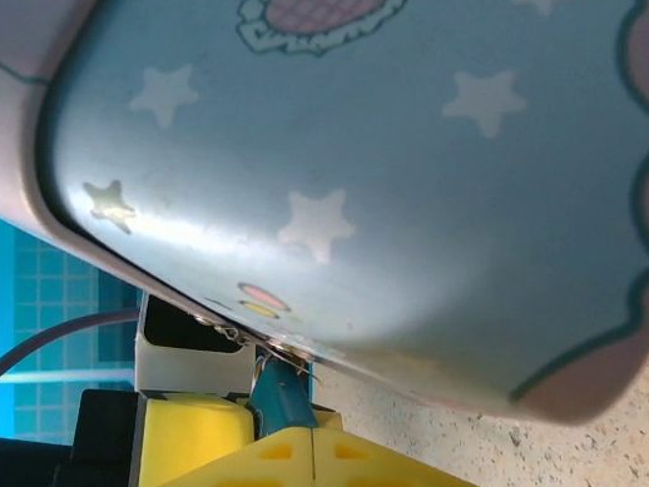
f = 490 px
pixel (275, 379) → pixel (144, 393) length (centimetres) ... 8.9
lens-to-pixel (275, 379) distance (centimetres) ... 11.3
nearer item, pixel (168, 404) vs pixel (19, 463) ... pixel (168, 404)
